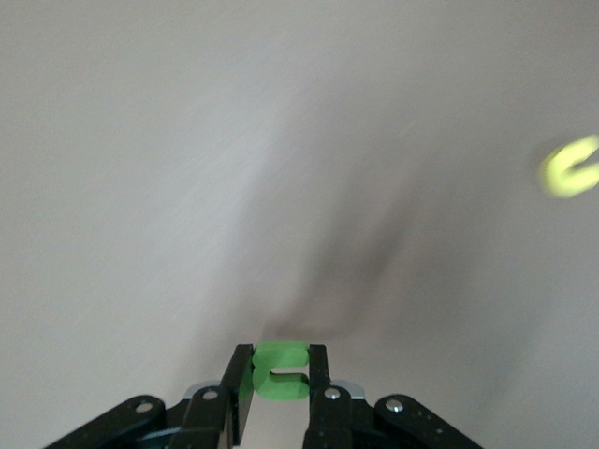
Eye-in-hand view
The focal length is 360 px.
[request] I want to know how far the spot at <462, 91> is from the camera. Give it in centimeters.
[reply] 18.5 centimeters.
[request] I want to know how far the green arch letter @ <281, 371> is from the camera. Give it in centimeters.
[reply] 15.9 centimeters.
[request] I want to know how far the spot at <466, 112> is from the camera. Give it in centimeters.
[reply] 18.6 centimeters.
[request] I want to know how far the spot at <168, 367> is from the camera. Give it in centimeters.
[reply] 19.3 centimeters.
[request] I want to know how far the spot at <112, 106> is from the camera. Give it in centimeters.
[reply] 18.3 centimeters.
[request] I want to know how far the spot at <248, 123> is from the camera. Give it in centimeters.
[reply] 18.4 centimeters.
